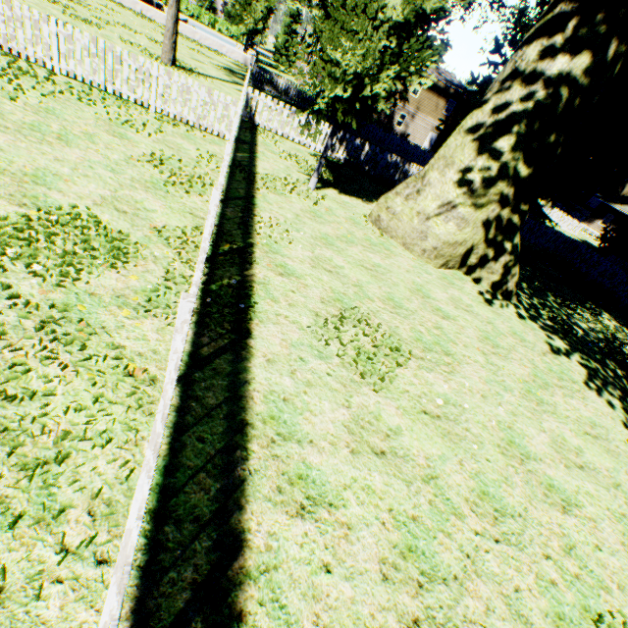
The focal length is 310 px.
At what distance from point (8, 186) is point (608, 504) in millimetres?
10464

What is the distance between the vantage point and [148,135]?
8.30m

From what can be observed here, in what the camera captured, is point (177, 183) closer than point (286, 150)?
Yes

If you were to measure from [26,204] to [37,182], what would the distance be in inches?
30.6

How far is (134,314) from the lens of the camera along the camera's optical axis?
398 cm

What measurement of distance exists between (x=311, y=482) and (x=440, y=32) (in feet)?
35.7

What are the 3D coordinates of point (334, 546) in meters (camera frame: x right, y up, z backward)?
(0.19, -2.18, -2.95)

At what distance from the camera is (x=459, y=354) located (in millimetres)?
6445

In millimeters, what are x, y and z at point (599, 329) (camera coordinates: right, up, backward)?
(11745, -627, -12938)

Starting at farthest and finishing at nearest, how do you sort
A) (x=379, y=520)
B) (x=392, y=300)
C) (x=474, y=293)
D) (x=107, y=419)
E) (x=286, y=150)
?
1. (x=286, y=150)
2. (x=474, y=293)
3. (x=392, y=300)
4. (x=379, y=520)
5. (x=107, y=419)

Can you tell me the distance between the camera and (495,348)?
7273 mm

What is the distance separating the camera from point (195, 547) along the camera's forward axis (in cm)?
254

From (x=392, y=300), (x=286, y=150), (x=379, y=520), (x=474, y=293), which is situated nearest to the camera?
(x=379, y=520)

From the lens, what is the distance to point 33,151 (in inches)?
226

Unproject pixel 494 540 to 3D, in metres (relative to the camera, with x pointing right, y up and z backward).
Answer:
(2.09, -2.63, -3.65)

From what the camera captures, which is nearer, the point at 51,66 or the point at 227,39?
the point at 51,66

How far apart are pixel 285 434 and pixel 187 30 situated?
130 feet

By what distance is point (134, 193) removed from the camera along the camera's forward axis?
605cm

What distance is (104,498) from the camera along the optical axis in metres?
2.54

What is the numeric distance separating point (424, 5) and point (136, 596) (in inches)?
428

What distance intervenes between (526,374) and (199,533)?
23.5 ft

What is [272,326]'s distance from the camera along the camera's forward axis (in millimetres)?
4836

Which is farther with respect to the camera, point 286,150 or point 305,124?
point 286,150
